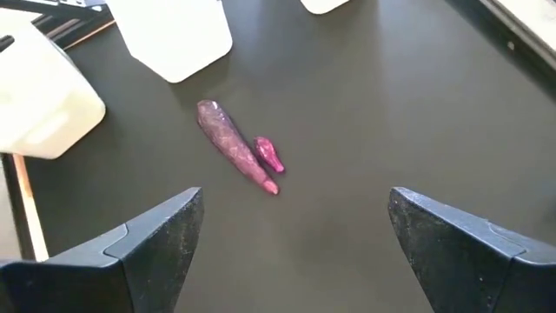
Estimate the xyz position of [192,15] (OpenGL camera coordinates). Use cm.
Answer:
(-11.2, 18.6, -37.2)

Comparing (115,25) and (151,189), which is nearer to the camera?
(151,189)

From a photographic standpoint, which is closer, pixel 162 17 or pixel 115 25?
pixel 162 17

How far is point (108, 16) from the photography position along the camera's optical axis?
496 millimetres

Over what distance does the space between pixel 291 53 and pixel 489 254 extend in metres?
0.411

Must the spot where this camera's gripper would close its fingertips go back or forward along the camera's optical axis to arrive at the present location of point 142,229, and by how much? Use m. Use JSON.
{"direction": "back", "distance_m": 0.038}

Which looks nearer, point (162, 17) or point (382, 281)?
point (382, 281)

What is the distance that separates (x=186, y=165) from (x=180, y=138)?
0.044m

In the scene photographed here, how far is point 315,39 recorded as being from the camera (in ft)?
1.419

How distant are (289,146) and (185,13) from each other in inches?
8.71

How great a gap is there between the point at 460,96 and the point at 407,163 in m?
0.118

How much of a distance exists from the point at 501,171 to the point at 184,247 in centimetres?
39.4

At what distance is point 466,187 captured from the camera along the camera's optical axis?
1.124 ft

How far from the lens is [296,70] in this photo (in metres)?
0.422

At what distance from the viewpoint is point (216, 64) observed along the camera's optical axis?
447 millimetres

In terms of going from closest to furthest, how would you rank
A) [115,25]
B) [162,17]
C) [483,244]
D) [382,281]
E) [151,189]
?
[483,244]
[382,281]
[162,17]
[151,189]
[115,25]

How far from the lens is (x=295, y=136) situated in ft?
1.290

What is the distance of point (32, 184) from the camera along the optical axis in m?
0.439

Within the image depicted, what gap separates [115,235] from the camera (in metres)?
0.069

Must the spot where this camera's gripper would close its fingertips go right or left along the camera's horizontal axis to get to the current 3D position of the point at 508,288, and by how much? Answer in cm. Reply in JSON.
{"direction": "right", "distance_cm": 3.8}

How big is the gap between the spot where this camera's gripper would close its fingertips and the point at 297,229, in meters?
0.261

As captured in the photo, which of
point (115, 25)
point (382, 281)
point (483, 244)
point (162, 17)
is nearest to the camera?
point (483, 244)

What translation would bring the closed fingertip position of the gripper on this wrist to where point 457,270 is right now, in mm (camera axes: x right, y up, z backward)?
(37, -11, 36)

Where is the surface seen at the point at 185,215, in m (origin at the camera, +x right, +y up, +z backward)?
(-0.029, -0.018, -0.089)

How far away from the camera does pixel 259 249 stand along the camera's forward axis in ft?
1.178

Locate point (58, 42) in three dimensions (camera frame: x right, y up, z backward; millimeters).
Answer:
(-385, 201, -493)

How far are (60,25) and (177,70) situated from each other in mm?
262
